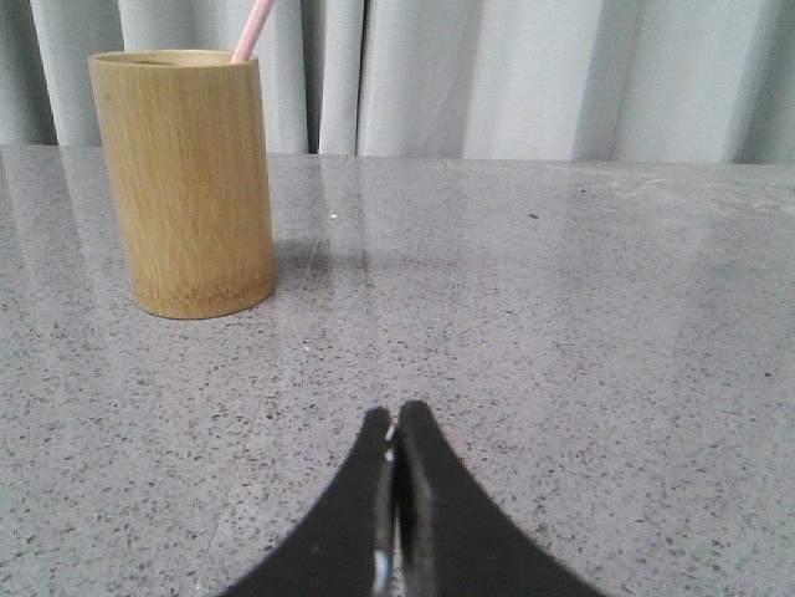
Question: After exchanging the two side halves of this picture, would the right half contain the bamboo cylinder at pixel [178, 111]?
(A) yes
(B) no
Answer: (A)

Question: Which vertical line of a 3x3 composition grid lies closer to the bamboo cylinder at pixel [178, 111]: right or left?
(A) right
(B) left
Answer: (B)

